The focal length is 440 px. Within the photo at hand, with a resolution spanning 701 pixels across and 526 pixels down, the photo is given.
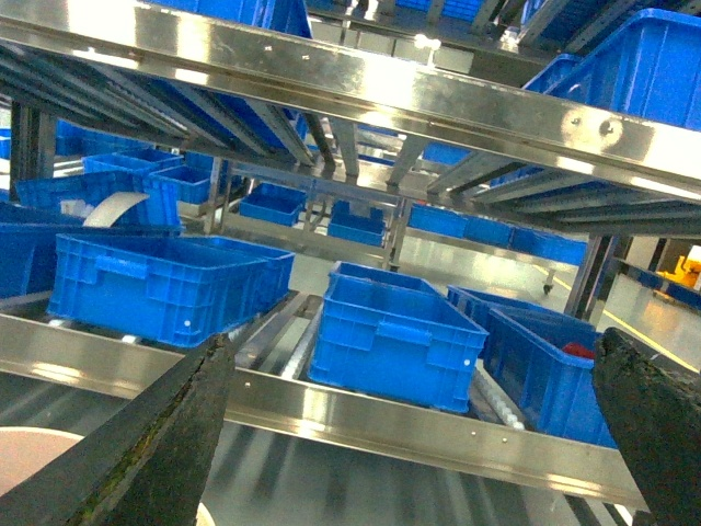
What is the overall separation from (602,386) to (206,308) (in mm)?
858

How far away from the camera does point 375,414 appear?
787 millimetres

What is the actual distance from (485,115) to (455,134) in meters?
0.057

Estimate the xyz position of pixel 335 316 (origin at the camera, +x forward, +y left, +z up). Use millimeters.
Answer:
(813, 44, -80)

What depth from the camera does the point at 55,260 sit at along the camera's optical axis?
955 mm

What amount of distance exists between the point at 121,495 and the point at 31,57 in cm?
114.3

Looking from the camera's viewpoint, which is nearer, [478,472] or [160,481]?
[160,481]

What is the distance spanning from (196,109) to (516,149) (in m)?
0.880

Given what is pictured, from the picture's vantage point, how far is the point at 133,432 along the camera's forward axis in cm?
6.9

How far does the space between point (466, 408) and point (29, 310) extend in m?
0.885

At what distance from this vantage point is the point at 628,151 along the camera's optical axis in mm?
702

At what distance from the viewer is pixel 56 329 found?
76.1 centimetres

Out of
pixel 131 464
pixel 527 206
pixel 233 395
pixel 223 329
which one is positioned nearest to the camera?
pixel 131 464

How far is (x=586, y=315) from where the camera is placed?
1.556m

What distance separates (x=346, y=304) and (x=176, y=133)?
43.92 inches

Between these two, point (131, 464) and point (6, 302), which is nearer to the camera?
point (131, 464)

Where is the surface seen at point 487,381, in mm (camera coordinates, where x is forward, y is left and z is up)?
(1079, -314, -267)

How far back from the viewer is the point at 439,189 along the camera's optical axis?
1.440 m

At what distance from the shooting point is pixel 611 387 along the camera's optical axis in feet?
0.305

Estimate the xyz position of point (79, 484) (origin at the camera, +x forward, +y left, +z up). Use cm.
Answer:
(6.0, 3.8, -2.9)

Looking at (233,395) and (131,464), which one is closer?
(131,464)

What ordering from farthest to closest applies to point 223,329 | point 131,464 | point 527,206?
1. point 527,206
2. point 223,329
3. point 131,464

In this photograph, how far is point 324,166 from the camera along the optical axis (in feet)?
5.273
